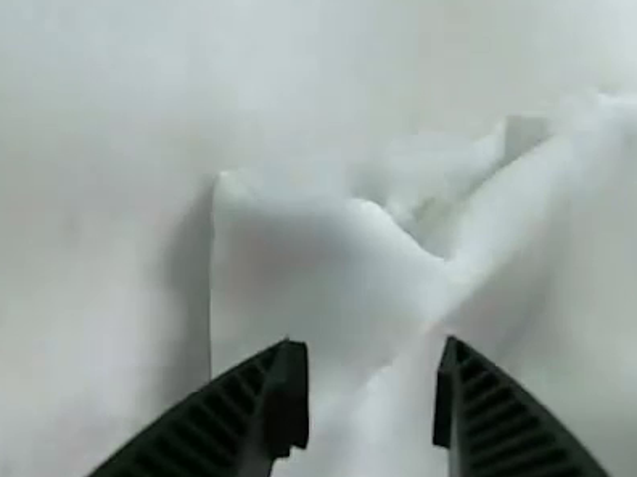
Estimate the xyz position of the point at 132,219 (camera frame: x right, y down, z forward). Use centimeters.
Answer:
(-4.4, -0.4, 17.3)

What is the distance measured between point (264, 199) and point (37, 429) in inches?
2.98

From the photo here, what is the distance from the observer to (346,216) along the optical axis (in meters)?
0.159

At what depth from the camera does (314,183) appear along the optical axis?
0.178 meters

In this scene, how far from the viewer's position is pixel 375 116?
0.589 feet

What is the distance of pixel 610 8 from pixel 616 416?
0.103m

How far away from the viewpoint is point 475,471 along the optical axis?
3.69 inches

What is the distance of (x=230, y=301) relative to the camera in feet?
0.563

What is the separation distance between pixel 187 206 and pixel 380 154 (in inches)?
1.92

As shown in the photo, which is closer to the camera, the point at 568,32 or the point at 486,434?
the point at 486,434

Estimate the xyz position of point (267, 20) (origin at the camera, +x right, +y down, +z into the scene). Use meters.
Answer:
(-0.012, -0.052, 0.175)

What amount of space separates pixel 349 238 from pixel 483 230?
3.2 cm

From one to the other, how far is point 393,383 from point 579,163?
0.230 ft

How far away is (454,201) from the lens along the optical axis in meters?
0.179

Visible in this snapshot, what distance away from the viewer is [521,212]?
0.170 meters

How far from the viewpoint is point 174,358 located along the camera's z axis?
0.574 ft

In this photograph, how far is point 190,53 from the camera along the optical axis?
0.173m

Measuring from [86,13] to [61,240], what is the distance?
0.052m

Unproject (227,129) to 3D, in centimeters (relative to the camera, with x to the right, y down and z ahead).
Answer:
(-2.2, -2.6, 17.5)

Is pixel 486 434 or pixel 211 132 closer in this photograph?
pixel 486 434

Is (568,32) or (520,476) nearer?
(520,476)
